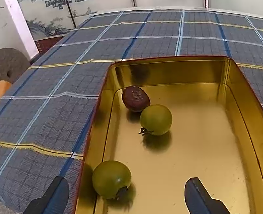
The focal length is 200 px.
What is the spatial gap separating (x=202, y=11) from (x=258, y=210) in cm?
59.1

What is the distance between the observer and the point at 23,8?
1.351 meters

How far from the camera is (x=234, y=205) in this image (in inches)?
6.13

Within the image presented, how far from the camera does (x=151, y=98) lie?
28.1 centimetres

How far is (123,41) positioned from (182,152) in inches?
12.56

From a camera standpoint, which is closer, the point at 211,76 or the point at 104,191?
the point at 104,191

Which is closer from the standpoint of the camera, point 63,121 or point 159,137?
point 159,137

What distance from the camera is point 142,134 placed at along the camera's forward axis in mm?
237

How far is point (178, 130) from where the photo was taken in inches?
9.19

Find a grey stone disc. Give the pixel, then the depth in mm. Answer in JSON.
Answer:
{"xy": [3, 66], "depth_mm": 1332}

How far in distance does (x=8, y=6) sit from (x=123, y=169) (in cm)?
183.3

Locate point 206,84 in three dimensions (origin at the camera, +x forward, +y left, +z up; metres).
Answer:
(0.286, -0.112, 0.036)

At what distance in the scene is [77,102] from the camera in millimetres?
305

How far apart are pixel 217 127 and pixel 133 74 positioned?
13.6 cm

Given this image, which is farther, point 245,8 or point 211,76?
point 245,8

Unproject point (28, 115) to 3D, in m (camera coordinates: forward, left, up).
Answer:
(0.304, 0.172, -0.011)

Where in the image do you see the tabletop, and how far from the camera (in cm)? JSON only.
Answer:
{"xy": [47, 114], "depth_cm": 29.4}

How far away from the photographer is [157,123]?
8.37 inches

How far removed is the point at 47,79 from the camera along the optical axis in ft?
1.248

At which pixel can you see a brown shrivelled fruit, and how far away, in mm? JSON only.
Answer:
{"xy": [136, 98], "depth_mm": 252}
